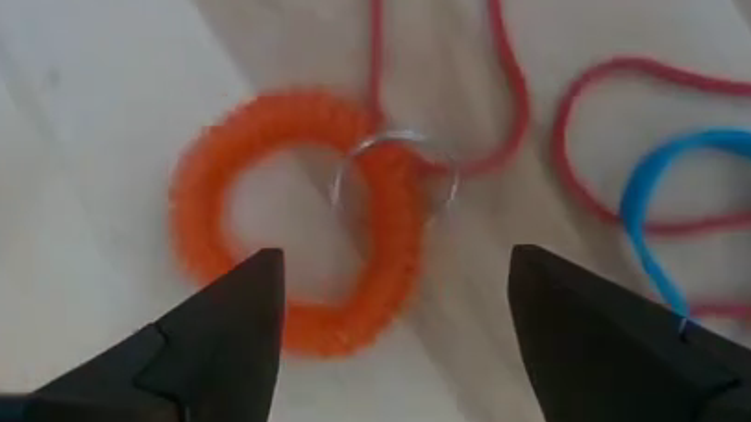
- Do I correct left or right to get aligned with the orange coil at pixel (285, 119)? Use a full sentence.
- For alignment with the orange coil at pixel (285, 119), the direction of travel is left.
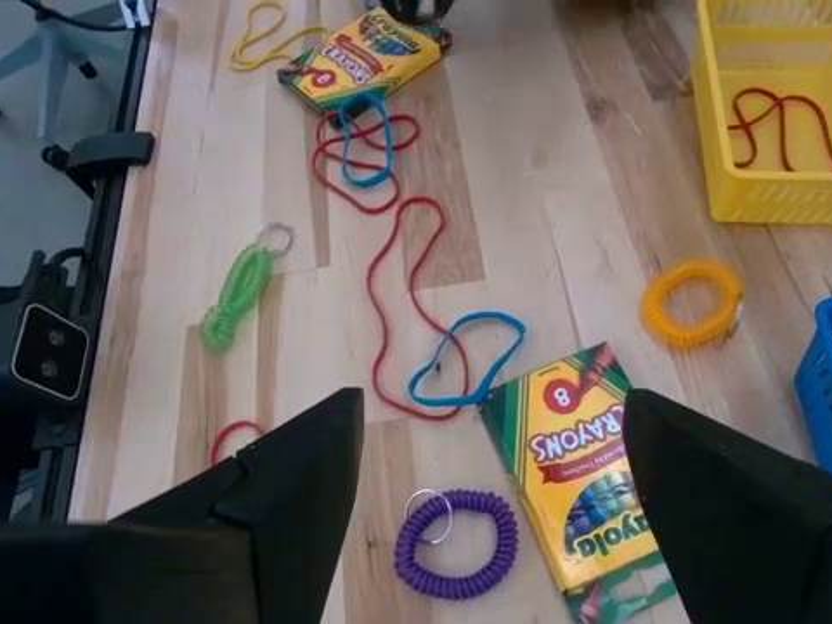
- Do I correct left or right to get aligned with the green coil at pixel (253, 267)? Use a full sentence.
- For alignment with the green coil at pixel (253, 267), the direction of travel is left.
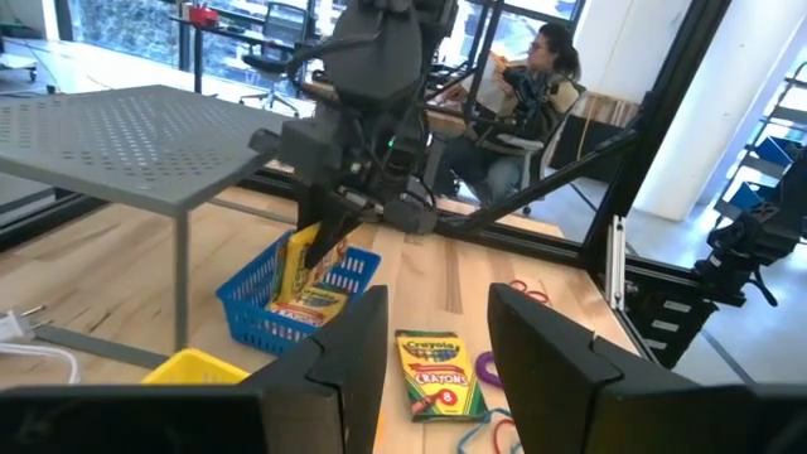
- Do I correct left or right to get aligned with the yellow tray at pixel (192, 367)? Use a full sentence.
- For alignment with the yellow tray at pixel (192, 367), the direction of travel is left.
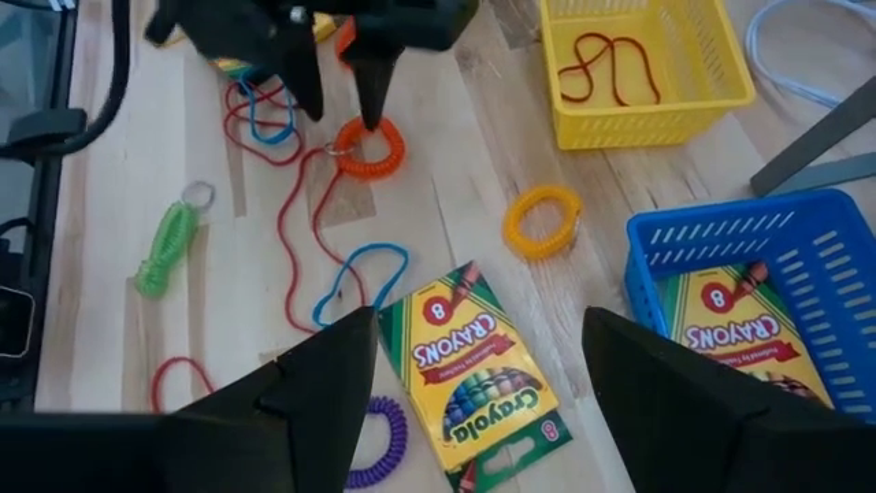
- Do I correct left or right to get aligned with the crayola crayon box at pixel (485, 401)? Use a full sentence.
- For alignment with the crayola crayon box at pixel (485, 401), the direction of travel is right.
